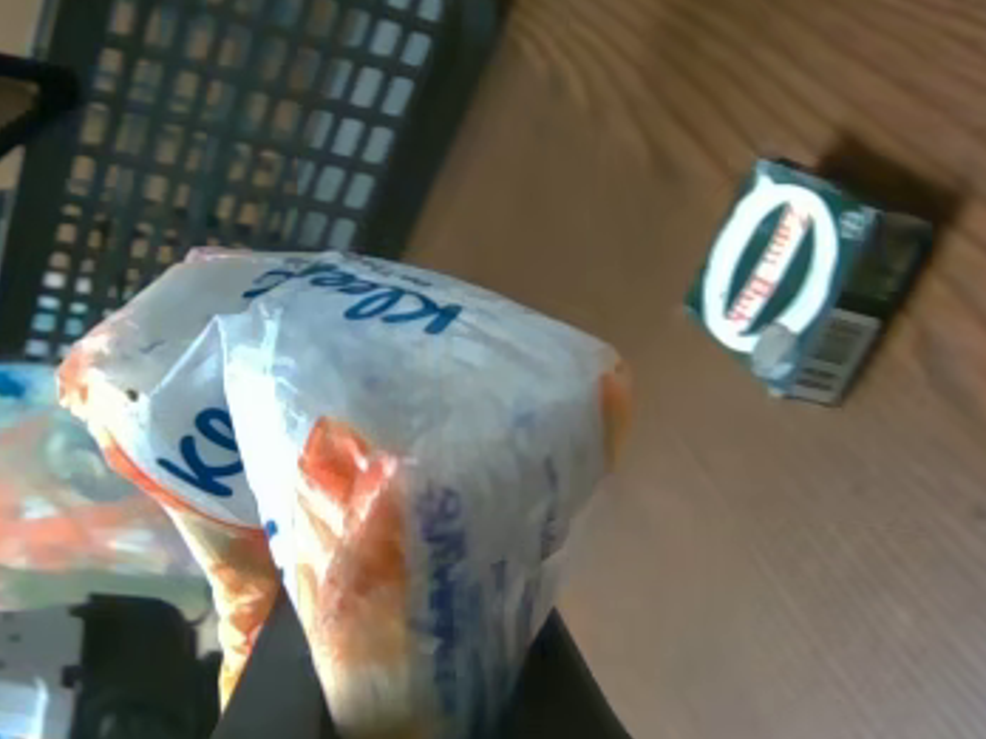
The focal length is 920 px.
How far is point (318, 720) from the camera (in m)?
0.063
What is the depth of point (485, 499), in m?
0.066
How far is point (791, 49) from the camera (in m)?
0.347
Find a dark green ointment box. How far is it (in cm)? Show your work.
Pixel: (820, 256)
Edge pixels: (756, 376), (849, 191)
Size in pixels = √((849 − 756)² + (376 − 191)²) = 207 px
True size ≈ 6.3 cm
Distance from the camera = focal length × true size / size in pixels = 920 × 6.3 / 207 = 28.0 cm
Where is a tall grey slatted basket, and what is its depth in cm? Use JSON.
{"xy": [270, 32], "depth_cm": 57.8}
